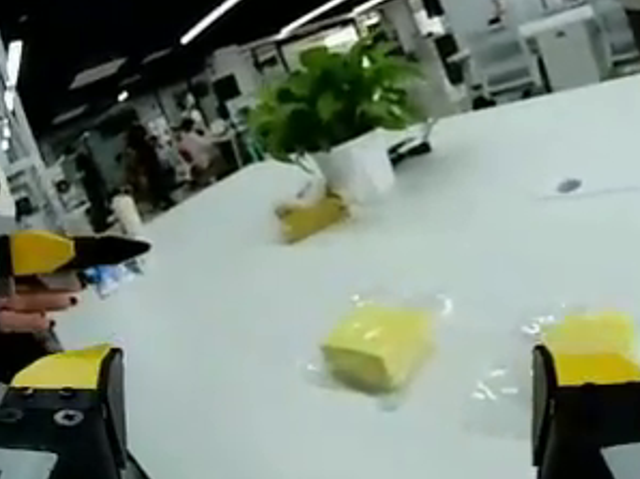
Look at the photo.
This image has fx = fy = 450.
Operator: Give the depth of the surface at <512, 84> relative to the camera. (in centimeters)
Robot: 321.4
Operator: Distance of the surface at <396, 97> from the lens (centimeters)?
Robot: 88.3
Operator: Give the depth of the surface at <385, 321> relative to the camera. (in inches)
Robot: 16.8
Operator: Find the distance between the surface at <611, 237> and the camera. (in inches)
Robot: 16.7
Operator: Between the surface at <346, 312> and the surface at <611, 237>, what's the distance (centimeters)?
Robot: 32.2
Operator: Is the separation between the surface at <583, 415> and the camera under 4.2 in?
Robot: Yes
